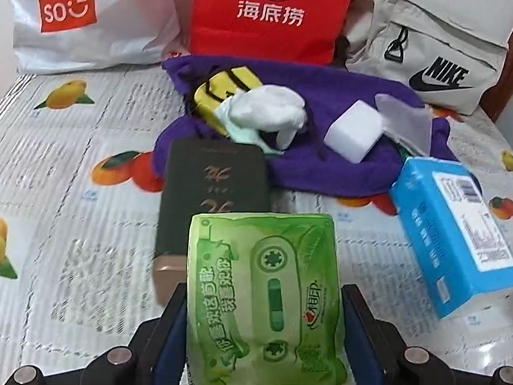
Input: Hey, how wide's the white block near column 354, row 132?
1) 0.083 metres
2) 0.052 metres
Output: 2
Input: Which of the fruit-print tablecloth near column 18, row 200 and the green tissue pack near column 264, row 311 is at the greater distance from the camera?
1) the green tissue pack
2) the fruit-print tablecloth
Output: 2
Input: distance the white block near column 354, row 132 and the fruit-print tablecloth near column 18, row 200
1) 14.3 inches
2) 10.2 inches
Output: 1
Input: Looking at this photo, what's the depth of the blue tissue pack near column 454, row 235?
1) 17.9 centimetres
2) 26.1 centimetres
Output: 2
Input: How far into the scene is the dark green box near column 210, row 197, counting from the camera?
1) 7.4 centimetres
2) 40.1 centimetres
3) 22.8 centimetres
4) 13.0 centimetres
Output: 3
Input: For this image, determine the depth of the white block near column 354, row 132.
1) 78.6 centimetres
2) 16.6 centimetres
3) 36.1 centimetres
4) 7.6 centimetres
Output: 3
